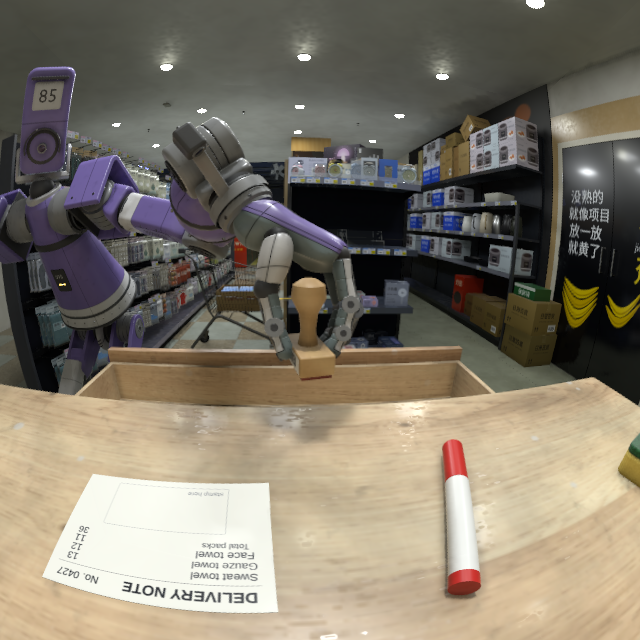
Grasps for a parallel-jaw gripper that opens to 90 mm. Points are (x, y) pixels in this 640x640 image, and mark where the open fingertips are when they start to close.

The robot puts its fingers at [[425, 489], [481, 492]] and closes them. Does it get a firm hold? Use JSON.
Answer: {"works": true}

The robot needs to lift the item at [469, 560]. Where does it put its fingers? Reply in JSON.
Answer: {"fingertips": [[428, 508], [482, 510]]}

